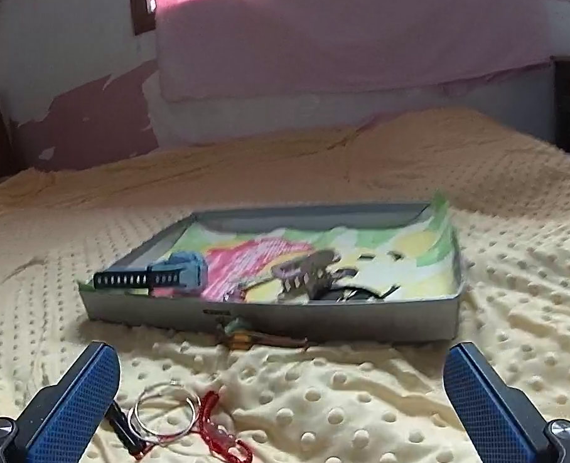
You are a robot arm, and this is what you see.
When the spot at pixel column 186, row 260 and the spot at pixel column 515, row 335 are compared by camera distance, the farther is the spot at pixel column 186, row 260.
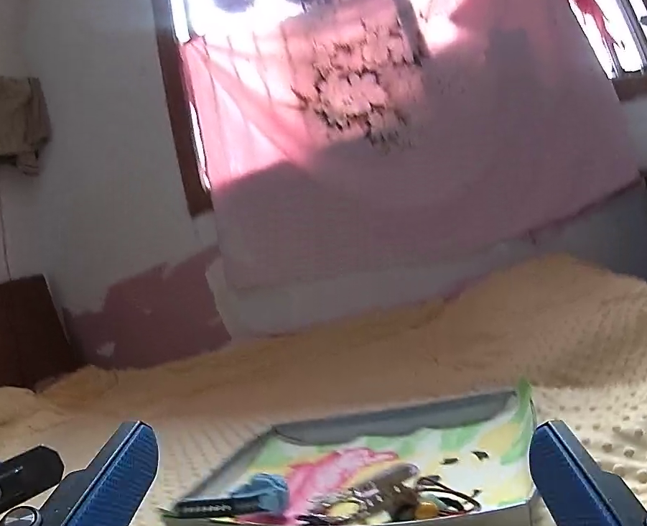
When the spot at pixel column 80, row 119 and the spot at pixel column 275, row 161 are compared by camera distance, the farther is the spot at pixel column 80, row 119.
